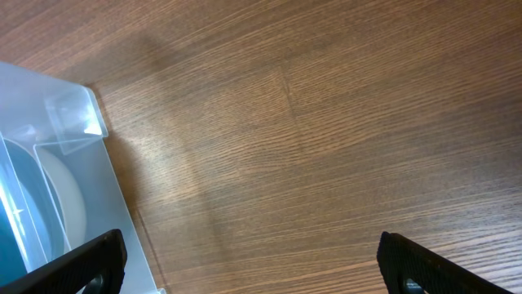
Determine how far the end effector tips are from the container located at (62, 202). Around 23.1cm.
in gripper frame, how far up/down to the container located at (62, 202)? Down: 7.6cm.
